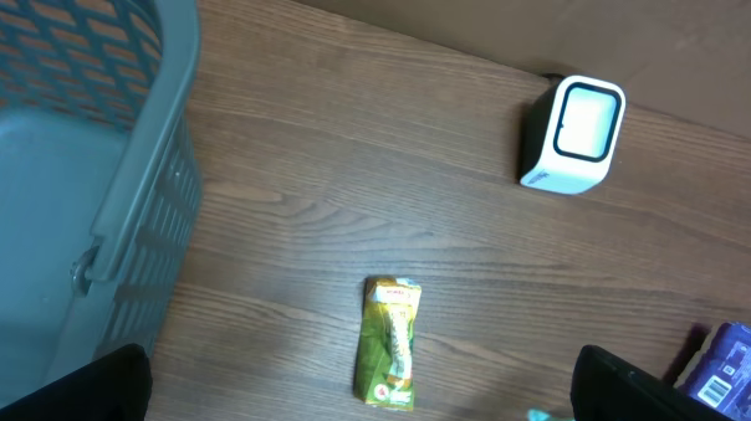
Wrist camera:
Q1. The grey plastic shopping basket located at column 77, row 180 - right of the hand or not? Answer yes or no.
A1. no

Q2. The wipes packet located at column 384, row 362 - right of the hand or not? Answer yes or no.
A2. yes

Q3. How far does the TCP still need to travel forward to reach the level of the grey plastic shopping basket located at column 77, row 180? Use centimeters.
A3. approximately 33 cm

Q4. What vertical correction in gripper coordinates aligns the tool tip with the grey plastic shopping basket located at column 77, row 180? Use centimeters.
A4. down 7 cm

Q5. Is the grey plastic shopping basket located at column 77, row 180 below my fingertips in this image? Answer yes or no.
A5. no

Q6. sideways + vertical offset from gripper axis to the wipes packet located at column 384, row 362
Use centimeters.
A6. right 3 cm / down 24 cm

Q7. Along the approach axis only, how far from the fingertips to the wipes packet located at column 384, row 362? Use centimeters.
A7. approximately 24 cm

